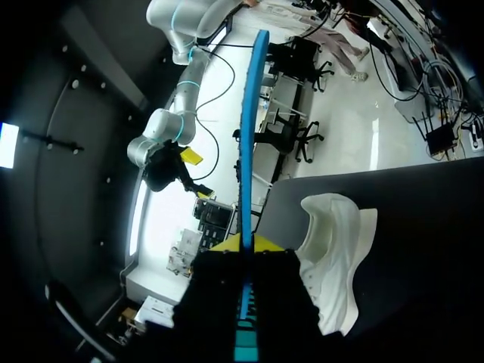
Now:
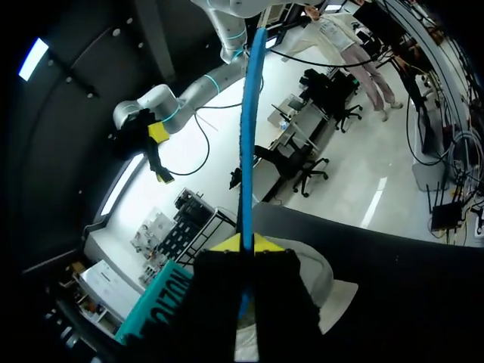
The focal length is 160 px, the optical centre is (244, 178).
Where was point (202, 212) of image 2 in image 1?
[221, 213]
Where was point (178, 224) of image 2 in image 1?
[205, 233]
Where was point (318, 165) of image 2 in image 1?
[311, 129]
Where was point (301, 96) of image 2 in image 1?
[270, 72]
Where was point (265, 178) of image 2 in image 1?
[267, 160]
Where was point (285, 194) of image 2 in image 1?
[290, 167]
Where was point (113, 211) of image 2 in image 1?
[139, 247]
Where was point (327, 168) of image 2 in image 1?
[320, 129]
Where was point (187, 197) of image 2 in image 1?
[203, 204]
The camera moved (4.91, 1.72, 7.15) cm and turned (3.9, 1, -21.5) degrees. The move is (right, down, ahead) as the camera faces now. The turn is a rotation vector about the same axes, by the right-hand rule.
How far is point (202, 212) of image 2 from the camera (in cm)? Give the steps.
Match in image 1: (221, 213)
Lens distortion: small
Corrected for the turn = (221, 213) rotated by (-3.9, -1, 21.5) degrees = (204, 213)
Shift in x = 204 − 202 = 2 px, too small to triangulate
Estimated depth ≈ 256.2 cm
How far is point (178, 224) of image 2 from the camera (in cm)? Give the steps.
Match in image 1: (205, 233)
Lens distortion: too large to triangulate
Estimated depth ≈ 251.5 cm
